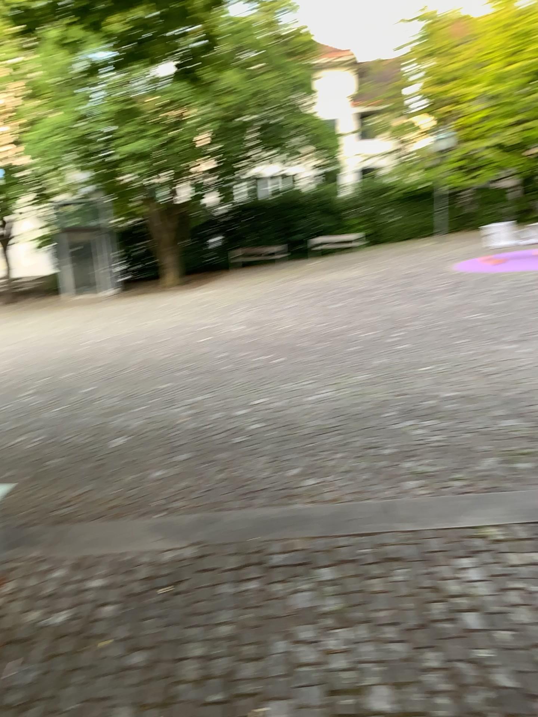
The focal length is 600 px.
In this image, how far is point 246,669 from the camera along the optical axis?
6.84 ft

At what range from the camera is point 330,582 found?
2.53 meters

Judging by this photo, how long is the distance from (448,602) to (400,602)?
0.18 meters

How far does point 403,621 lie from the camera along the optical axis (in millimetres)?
2246

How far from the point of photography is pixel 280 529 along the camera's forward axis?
9.88ft

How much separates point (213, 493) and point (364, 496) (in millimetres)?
991

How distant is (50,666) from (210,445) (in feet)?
8.73

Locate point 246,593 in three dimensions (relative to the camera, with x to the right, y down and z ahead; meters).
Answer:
(-0.10, 1.00, 2.51)

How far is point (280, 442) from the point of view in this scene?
183 inches

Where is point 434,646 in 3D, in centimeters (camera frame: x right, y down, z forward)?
(58, 102, 210)

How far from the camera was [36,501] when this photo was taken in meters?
4.05

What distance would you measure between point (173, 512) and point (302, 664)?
65.6 inches

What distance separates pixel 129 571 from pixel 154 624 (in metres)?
0.45

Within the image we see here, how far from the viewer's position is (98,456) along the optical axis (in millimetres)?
4852

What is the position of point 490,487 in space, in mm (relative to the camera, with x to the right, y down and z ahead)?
(1249, 743, 3387)

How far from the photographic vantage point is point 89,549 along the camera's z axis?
3041 millimetres

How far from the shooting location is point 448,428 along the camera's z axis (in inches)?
174
